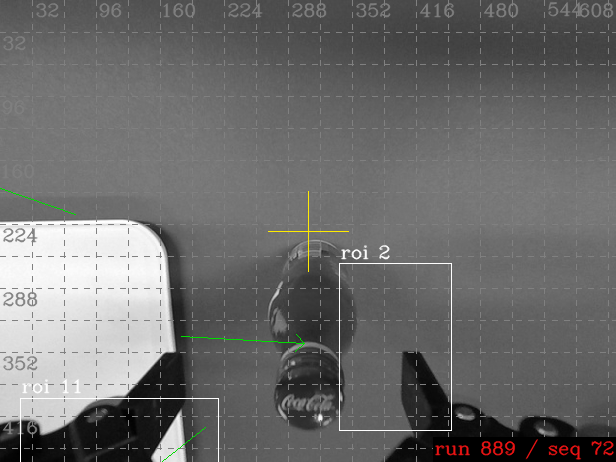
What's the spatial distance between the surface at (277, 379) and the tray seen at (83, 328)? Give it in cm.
That's roughly 24.8 cm.

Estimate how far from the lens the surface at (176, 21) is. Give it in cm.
About 27.9 cm from the camera.

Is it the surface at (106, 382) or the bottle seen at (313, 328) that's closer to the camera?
The bottle seen at (313, 328) is nearer.

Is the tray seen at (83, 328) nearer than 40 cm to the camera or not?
yep

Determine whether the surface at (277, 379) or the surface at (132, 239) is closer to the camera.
It looks like the surface at (277, 379) is nearer.

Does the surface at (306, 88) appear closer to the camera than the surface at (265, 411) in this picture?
yep

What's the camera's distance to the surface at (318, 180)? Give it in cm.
About 30.1 cm.

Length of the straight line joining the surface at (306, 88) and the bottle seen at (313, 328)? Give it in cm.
approx 19.2 cm

